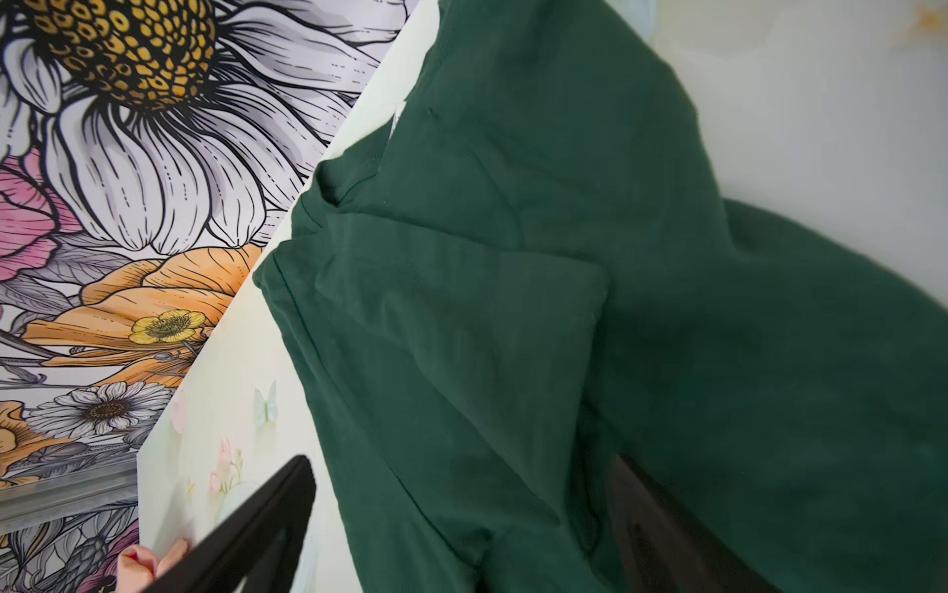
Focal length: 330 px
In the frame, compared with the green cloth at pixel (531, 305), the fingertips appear lower.
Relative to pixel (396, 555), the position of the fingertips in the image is higher.
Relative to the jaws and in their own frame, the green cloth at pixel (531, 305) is 2.9 cm to the right, 1.7 cm up and 6.2 cm forward.
